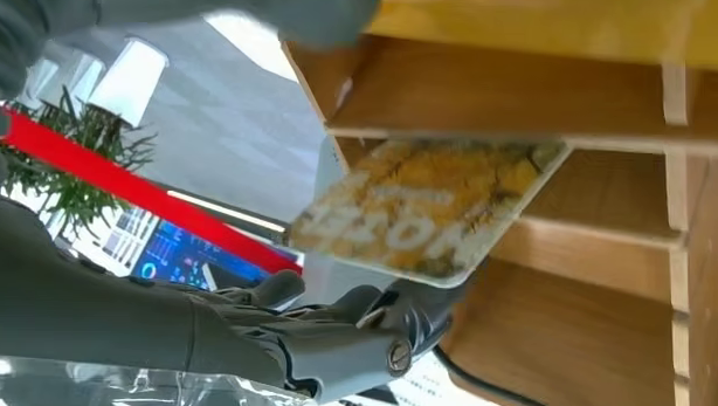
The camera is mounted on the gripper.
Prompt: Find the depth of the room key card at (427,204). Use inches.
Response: 3.9

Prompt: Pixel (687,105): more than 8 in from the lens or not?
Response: No.

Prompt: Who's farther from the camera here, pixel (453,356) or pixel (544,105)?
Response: pixel (453,356)

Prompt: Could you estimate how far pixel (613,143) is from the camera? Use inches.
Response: 3.6

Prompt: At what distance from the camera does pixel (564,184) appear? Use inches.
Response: 4.7

